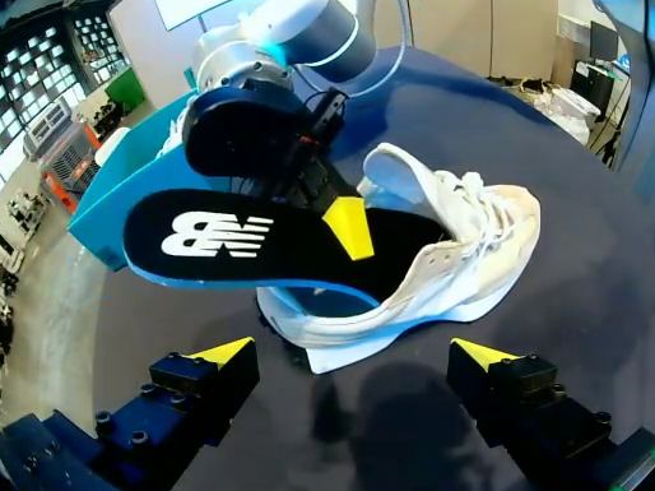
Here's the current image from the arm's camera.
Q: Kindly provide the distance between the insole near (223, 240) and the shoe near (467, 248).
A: 152 mm.
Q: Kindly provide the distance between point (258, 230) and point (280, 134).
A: 90 mm.
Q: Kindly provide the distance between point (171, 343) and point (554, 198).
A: 547 mm.
